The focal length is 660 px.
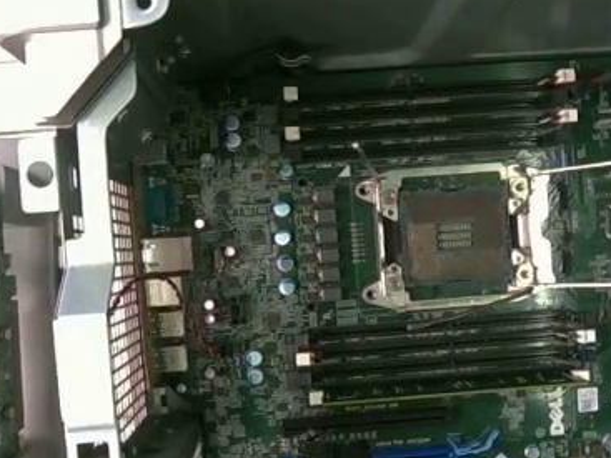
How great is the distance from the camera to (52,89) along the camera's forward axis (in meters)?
0.20

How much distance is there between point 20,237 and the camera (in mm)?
361

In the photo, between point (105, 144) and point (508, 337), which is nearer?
point (105, 144)

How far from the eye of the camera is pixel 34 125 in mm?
218

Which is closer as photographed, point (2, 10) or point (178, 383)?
point (2, 10)

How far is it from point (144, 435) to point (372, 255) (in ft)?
0.48

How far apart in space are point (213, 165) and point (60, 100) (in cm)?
14.9

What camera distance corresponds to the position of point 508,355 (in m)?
0.35

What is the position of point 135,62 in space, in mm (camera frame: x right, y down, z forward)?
(-56, -55, 219)

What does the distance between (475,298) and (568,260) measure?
5.6 cm

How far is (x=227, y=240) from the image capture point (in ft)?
1.15

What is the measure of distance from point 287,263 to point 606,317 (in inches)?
6.95

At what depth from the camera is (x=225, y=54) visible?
306mm

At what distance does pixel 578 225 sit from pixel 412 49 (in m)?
0.13

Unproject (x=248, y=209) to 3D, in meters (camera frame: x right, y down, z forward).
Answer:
(-0.030, -0.010, 0.351)

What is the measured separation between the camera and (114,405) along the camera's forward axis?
20.0 centimetres

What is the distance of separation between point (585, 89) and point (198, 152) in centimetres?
20.3

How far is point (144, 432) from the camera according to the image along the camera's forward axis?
292mm

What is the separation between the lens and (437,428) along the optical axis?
34.9cm

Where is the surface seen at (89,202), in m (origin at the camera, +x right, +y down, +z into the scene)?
(-0.071, -0.009, 0.216)
